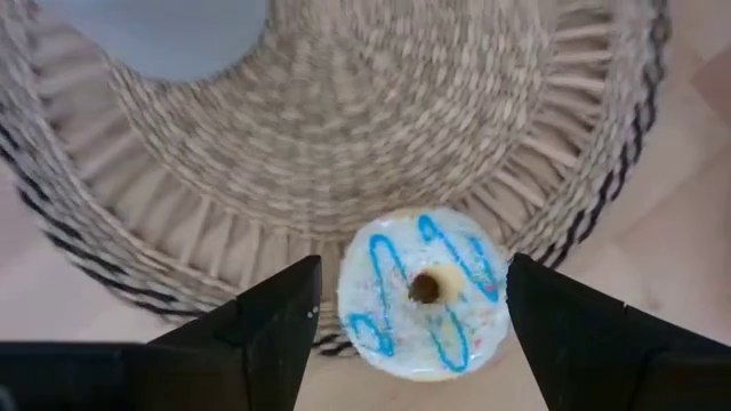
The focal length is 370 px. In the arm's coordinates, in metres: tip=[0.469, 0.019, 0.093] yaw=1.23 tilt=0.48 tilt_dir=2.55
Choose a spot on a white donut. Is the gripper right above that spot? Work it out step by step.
White donut: at (425, 292)
Where the gripper would land: (374, 266)
Offset right in the image ~ 0.025 m
Offset up in the image ~ -0.012 m
Image right, in the arm's axes = (cos(yaw), sin(yaw)) = (cos(1.23), sin(1.23)) = (0.334, 0.942)
Image up, in the arm's axes = (-sin(yaw), cos(yaw)) = (-0.942, 0.334)
Move = offset right * image right + offset up * image up = 0.025 * (0.334, 0.942) + (-0.012) * (-0.942, 0.334) = (0.020, 0.020) m
Target = tip + move = (0.469, 0.019) + (0.020, 0.020) = (0.489, 0.039) m
Length of the move = sqrt(0.020**2 + 0.020**2) = 0.028 m
Lined up (within 0.02 m)? 0.028 >= 0.02, so no
